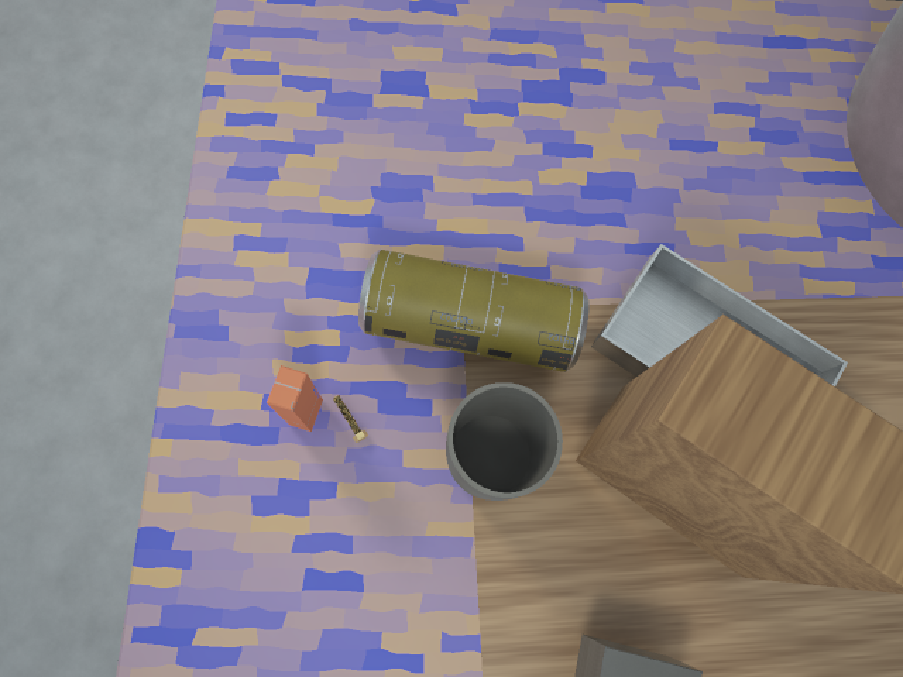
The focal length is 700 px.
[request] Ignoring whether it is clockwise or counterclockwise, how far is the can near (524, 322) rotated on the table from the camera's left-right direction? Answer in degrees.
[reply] Approximately 10 degrees
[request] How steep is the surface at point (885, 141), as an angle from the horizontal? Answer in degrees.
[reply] Approximately 79 degrees
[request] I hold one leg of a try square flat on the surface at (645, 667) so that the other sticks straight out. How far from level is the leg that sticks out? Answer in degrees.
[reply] Approximately 90 degrees
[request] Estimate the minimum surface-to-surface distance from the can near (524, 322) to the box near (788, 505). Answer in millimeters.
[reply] Approximately 35 mm
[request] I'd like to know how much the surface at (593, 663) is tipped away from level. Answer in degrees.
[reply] Approximately 90 degrees
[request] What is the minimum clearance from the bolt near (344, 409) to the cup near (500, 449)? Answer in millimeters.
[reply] Approximately 49 mm
